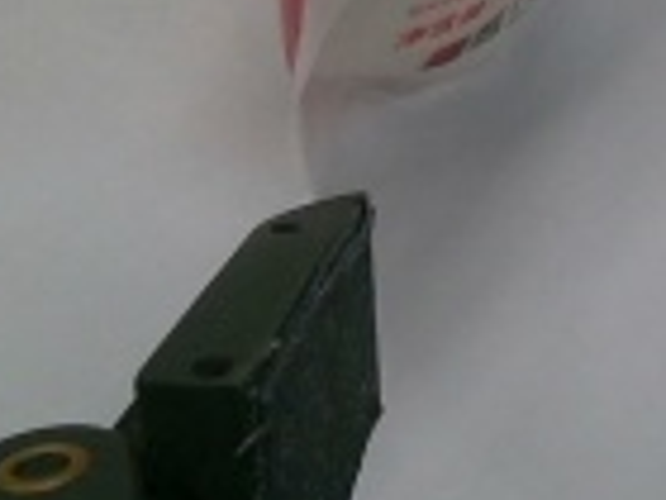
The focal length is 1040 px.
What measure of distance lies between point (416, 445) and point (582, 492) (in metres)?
0.030

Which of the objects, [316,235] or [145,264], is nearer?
[316,235]

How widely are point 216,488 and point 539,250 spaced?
126mm

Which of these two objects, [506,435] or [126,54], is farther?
[126,54]

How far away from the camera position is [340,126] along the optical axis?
7.83 inches

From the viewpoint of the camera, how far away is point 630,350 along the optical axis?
7.31 inches

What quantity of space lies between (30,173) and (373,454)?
74 millimetres

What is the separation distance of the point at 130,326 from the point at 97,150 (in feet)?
0.107

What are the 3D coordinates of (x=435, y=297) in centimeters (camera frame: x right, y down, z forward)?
(1.9, 0.9, 18.6)

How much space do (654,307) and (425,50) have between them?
65 millimetres

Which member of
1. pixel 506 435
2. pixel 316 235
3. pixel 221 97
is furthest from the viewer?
pixel 221 97

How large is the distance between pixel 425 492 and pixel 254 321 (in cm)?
9.7

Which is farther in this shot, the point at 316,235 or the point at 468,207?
the point at 468,207

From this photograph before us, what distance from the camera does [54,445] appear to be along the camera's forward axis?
0.078 metres

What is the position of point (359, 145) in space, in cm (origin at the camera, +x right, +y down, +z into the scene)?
(0.6, -2.0, 19.7)

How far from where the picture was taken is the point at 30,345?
177 mm

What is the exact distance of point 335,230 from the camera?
0.330 feet

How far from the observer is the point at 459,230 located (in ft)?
0.631

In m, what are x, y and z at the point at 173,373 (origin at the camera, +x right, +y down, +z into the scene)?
(-0.011, 0.009, 0.077)

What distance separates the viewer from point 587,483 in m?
0.175

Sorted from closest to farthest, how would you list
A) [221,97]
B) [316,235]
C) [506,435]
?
[316,235]
[506,435]
[221,97]

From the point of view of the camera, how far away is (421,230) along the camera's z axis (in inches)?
7.55

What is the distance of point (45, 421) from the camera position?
0.565 feet
